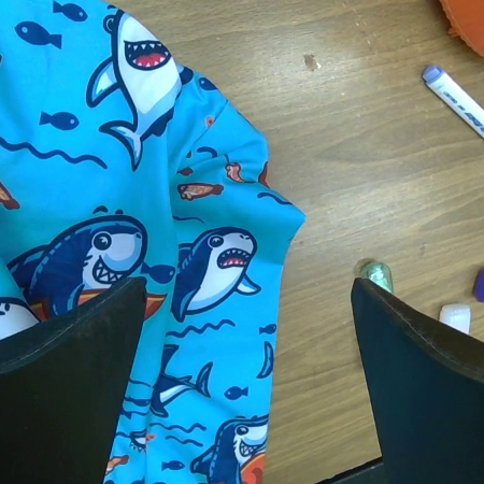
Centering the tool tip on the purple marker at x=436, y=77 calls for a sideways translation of 12 cm to the right.
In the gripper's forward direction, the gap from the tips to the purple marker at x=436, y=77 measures 17 cm.
